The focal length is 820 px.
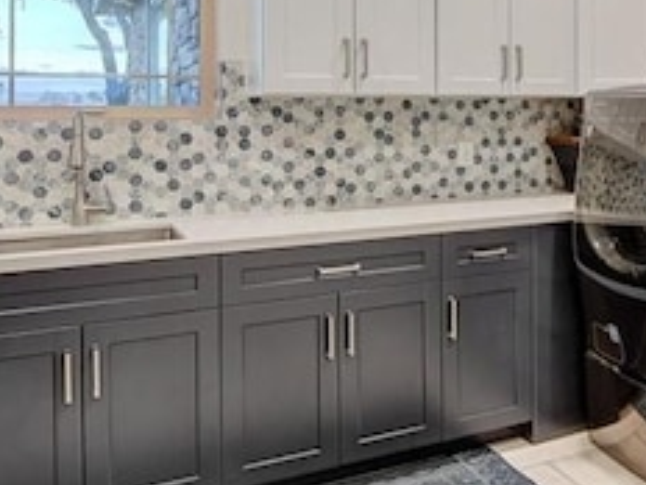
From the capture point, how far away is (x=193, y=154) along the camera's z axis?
3.31m

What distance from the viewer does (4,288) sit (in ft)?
8.46

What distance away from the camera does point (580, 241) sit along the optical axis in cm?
304

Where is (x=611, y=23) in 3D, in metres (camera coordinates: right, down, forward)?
(1.27, -0.96, 3.35)

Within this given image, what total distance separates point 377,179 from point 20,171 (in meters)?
1.33

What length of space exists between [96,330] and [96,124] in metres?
0.87

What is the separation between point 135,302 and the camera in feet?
8.83

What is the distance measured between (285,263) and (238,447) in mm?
589

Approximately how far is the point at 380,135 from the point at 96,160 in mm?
1106

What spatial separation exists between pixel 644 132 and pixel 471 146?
109 centimetres

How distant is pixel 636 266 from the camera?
2751 millimetres

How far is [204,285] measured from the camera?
2750mm

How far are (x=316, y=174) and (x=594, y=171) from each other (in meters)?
1.16

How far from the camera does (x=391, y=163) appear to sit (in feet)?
11.7

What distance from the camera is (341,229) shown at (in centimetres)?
286

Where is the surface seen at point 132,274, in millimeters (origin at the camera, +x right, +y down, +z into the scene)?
(-537, 74, 2678)

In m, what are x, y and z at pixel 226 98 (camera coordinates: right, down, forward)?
(-0.35, -0.57, 3.31)

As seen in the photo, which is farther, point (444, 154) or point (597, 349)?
point (444, 154)

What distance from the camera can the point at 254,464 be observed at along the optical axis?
9.50ft
